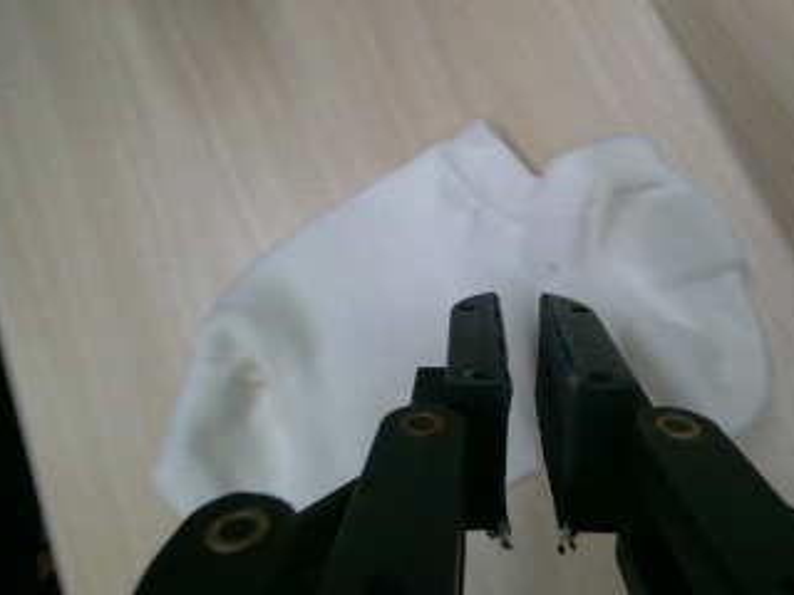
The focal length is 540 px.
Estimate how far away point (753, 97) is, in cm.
13.6
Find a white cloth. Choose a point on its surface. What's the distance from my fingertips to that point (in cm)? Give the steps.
Where the fingertips would meet: pixel (506, 328), depth ≈ 11.2 cm
White cloth: pixel (601, 234), depth ≈ 13.0 cm
Ahead = object depth - fingertip depth = 13.0 - 11.2 = 1.8 cm
Right of the fingertips ≈ 2.4 cm
Down from the fingertips ≈ -2.2 cm
Distance = sqrt(ahead^2 + right^2 + down^2) = sqrt(1.8^2 + 2.4^2 + (-2.2)^2) = 3.7 cm
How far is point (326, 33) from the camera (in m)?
0.158
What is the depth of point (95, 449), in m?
0.147
